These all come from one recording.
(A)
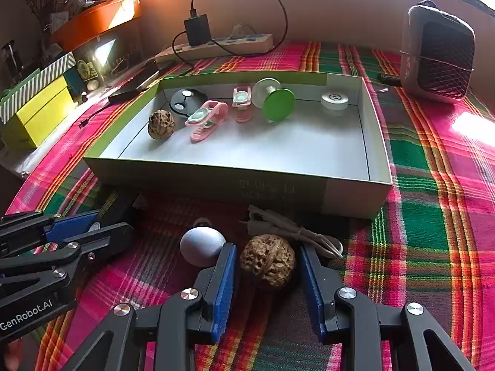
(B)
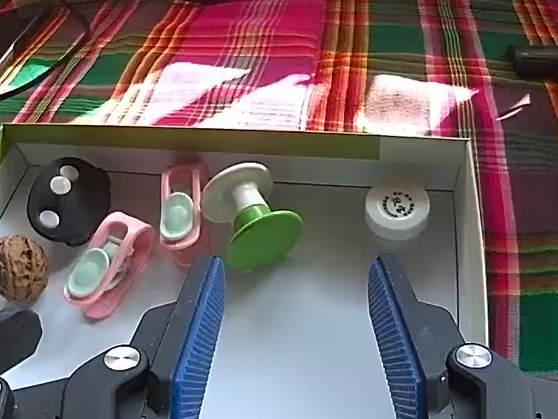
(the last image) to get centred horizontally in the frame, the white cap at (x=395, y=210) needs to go left.
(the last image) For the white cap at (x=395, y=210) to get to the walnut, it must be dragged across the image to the left.
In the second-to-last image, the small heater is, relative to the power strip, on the right.
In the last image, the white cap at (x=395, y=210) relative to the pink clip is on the right.
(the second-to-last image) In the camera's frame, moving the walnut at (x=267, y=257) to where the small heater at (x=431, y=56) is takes 0.203 metres right, 0.199 metres up and 0.082 metres forward.
